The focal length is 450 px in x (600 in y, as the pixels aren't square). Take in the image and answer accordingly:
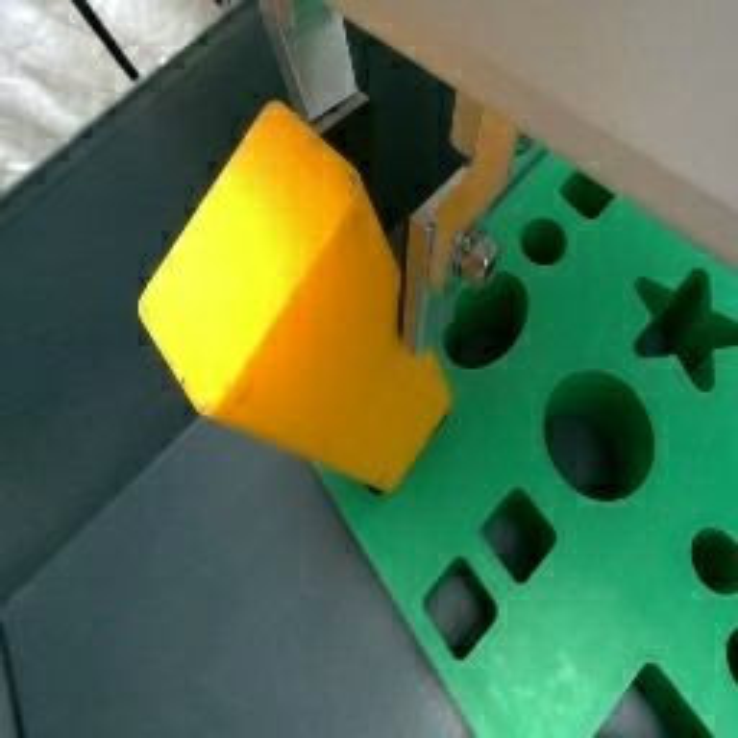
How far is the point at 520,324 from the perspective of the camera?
0.915 ft

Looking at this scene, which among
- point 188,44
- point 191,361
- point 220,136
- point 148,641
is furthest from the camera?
point 148,641

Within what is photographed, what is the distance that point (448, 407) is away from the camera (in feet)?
0.767

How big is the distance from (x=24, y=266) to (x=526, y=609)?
276 millimetres

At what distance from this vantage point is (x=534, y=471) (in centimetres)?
22.6

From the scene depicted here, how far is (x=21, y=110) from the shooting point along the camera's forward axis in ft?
0.888

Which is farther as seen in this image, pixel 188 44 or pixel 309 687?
pixel 309 687

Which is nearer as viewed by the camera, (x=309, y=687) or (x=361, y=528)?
(x=361, y=528)

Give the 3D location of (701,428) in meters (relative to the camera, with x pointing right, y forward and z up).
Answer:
(0.169, 0.220, -0.022)

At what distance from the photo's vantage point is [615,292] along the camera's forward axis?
9.83 inches

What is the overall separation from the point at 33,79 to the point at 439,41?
0.297m

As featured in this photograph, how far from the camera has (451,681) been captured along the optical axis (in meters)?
0.202

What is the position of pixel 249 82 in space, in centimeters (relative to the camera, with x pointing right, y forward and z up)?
(-6.2, 24.8, 11.9)

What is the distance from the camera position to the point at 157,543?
296 millimetres

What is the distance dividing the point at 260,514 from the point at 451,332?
0.494 ft

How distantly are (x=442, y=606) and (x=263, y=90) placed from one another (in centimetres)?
24.3

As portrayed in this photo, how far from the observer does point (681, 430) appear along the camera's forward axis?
0.221 m

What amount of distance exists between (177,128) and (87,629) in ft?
0.784

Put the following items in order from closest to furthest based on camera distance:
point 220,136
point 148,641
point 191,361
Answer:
point 191,361
point 220,136
point 148,641

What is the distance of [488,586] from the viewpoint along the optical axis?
0.212 metres

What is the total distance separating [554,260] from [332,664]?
9.01 inches

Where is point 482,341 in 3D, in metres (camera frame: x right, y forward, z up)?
(0.083, 0.304, 0.014)

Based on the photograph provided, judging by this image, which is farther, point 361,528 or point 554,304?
point 554,304
